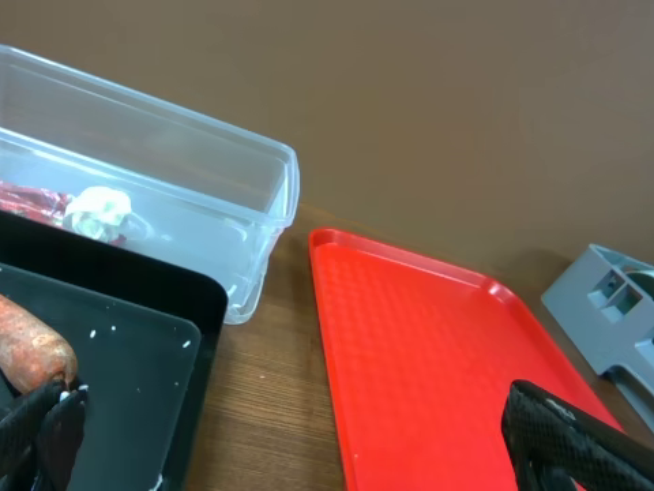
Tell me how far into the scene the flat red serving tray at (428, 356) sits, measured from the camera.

43.5 cm

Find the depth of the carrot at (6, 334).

23.4 cm

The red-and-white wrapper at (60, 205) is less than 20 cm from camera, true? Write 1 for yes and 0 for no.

0

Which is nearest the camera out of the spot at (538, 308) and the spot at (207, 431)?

The spot at (207, 431)

